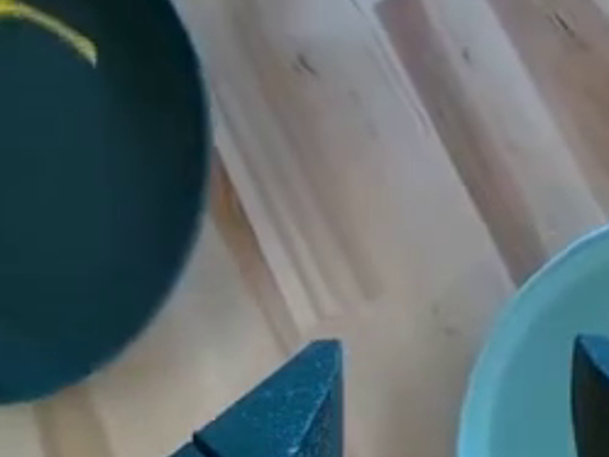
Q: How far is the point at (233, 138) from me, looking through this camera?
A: 352mm.
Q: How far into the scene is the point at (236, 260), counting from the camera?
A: 343mm.
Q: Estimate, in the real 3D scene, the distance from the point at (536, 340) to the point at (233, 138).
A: 155mm.
